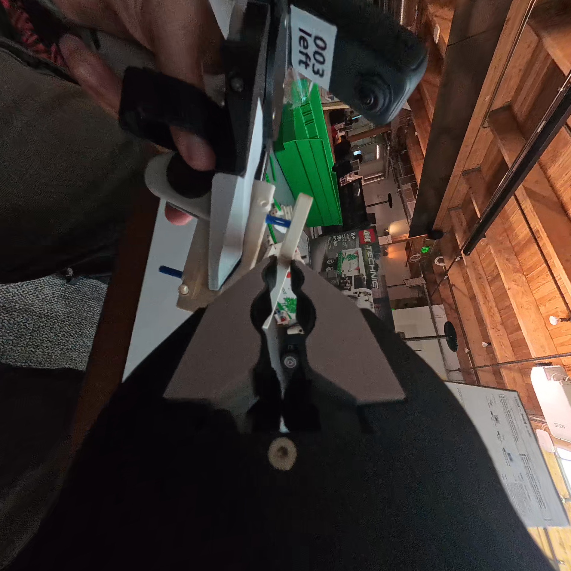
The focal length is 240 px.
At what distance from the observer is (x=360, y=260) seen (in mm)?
654

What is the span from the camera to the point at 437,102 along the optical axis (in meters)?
3.820

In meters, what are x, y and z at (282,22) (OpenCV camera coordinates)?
(-0.001, -0.134, 0.124)

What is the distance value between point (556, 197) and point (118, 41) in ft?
15.988

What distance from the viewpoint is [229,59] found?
0.106m

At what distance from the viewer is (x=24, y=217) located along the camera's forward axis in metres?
0.213

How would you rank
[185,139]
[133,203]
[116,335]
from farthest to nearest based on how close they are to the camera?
[133,203] → [116,335] → [185,139]

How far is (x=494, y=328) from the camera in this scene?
16.193 feet

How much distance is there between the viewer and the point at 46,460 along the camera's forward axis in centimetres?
19.1

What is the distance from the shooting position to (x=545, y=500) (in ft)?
1.799

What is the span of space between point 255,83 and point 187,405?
5.17 inches

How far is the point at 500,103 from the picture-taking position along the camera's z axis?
3.812 meters

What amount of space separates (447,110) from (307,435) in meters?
5.472

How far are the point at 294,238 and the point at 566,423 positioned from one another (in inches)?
152.12

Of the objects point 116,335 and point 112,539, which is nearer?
point 112,539

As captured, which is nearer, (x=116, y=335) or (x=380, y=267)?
(x=116, y=335)

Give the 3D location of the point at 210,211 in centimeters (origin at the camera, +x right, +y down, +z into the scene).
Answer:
(-4.1, -4.0, 13.3)

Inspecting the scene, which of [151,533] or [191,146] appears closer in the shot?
[151,533]

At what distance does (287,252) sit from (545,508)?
2.875 feet

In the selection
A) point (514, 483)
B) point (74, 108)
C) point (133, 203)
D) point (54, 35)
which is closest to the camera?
point (133, 203)

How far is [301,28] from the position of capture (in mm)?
142

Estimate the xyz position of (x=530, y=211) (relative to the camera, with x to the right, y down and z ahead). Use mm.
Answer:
(3340, -1008, 3287)

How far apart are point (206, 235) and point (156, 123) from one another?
58 millimetres
